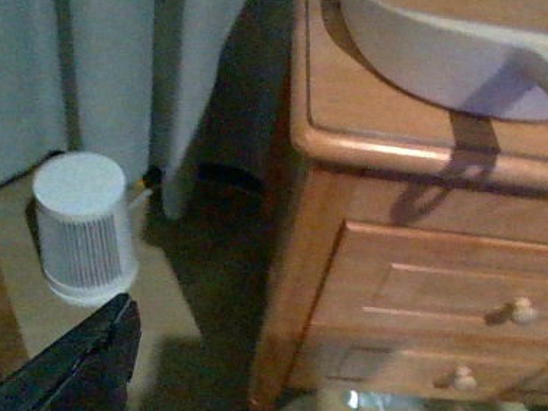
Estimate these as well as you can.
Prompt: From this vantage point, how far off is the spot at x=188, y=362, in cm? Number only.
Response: 78.4

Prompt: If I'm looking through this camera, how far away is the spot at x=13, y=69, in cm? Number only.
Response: 79.2

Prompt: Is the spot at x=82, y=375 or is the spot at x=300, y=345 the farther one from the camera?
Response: spot at x=300, y=345

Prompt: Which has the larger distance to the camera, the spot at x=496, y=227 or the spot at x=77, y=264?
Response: spot at x=77, y=264

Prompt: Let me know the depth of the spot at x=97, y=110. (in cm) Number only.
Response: 79.9

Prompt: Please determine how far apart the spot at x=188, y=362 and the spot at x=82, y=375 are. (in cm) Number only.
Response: 73.2

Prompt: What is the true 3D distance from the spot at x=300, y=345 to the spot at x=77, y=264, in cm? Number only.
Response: 35.4

